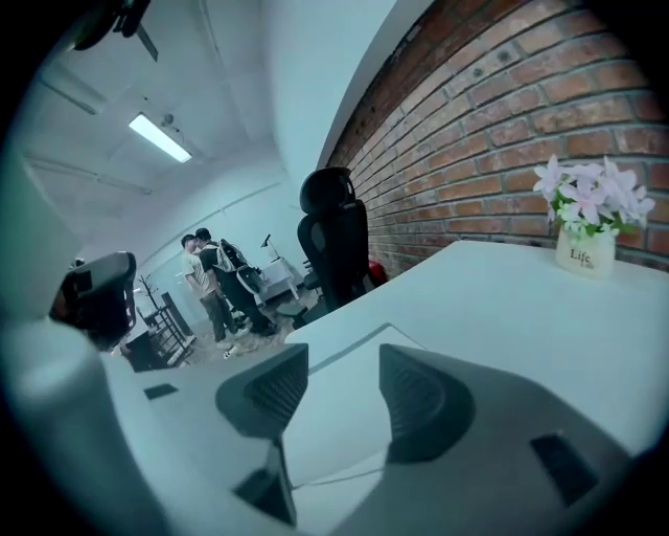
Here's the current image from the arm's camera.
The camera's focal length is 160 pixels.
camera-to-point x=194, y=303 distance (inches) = 100.3
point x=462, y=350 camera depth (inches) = 6.2
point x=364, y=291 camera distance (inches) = 31.4
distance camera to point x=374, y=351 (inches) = 8.9
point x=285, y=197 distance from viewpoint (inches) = 113.7
